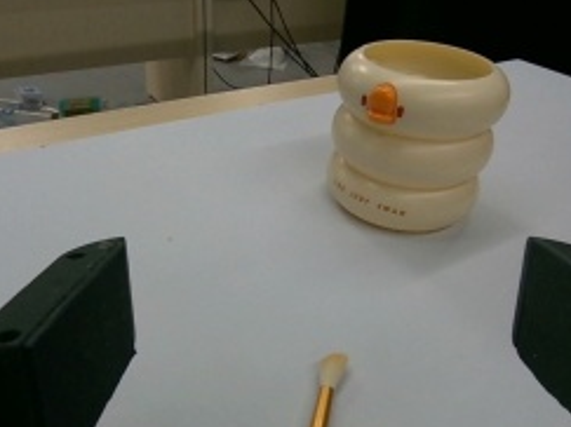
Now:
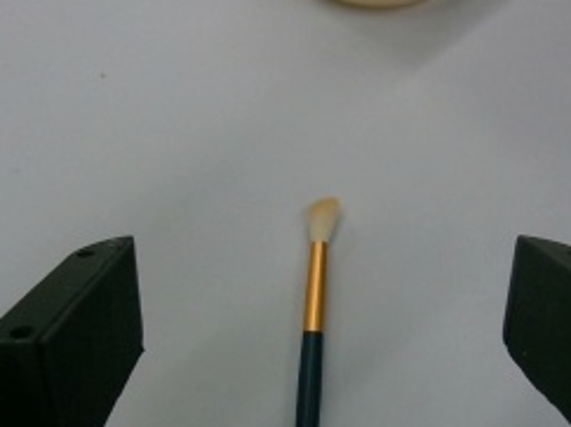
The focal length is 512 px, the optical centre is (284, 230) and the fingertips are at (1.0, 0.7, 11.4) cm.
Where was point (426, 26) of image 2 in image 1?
[435, 248]
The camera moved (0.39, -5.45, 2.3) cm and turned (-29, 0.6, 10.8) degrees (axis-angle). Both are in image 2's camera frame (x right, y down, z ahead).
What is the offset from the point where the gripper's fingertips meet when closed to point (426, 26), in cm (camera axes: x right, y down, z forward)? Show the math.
Match in image 1: (435, 248)
Lens distortion: small
Without the rotation = (435, 248) rotated by (29, -0.6, -10.8) degrees = (423, -63)
Parallax in y = -63 - 26 = -89 px
Pixels from centre = -63 - 230 = -293 px
Depth = (focal length * move down - pixels from centre * move ahead) / parallax = (512 * (-5.45) - (-293) * 2.3) / (-89) = (-2790.4 - (-673.9)) / (-89) = -2116.5 / (-89) = 23.8 cm
Right of the camera = (x - centre x) * depth / focal length = (426 - 284) * 23.8 / 512 = 6.6 cm
Down from the camera = (y - centre y) * depth / focal length = (26 - 230) * 23.8 / 512 = -9.5 cm
Offset = (right, down, depth) - fingertips = (6.6, -9.5, 23.8) - (1.0, 0.7, 11.4) = (5.6, -10.2, 12.4) cm
Between the fingers? no
